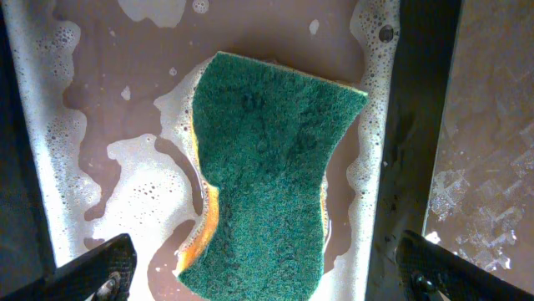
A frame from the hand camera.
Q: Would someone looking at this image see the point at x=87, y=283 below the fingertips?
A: yes
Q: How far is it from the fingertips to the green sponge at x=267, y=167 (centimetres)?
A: 3.3
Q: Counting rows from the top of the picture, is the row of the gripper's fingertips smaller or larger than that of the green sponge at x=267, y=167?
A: larger
